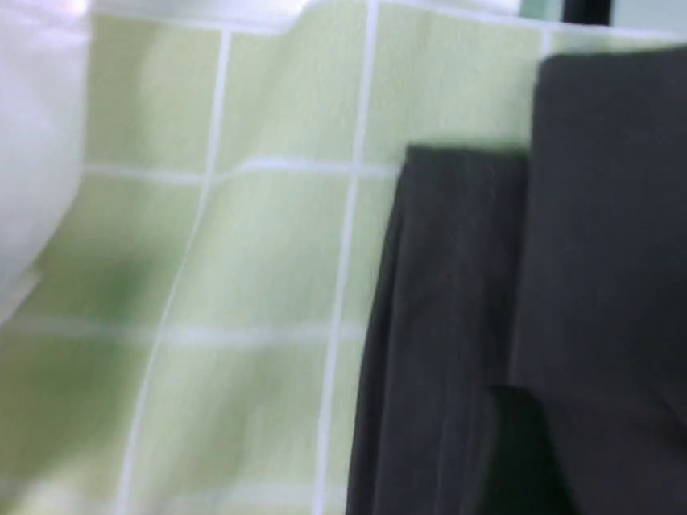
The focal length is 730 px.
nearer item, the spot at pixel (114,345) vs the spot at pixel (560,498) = The spot at pixel (560,498).
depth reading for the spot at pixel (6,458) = 0.18 meters.
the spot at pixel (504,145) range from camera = 0.18 meters.
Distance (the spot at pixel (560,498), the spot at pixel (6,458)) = 0.14 meters.
